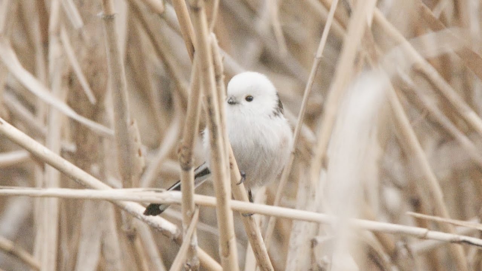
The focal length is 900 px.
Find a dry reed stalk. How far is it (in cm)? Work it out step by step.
Location: (53, 143)
Edge pixels: (49, 269), (57, 1)
Span in the image = sqrt((57 - 49)**2 + (269 - 1)**2) = 268 px
True span ~ 16.8 cm
Depth = focal length * true span / span in the image = 900 * 16.8 / 268 = 56.4 cm
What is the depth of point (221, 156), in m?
0.396
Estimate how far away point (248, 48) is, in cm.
74.7
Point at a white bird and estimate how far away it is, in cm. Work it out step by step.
Location: (249, 133)
Edge pixels: (156, 214), (275, 89)
Span in the image = sqrt((275 - 156)**2 + (214 - 89)**2) = 173 px
True span ~ 11.1 cm
Depth = focal length * true span / span in the image = 900 * 11.1 / 173 = 57.7 cm
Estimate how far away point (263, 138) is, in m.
0.570
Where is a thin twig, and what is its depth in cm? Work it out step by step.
Location: (234, 171)
Edge pixels: (211, 35), (261, 269)
Span in the image = sqrt((261 - 211)**2 + (269 - 35)**2) = 239 px
True span ~ 11.8 cm
Depth = focal length * true span / span in the image = 900 * 11.8 / 239 = 44.4 cm
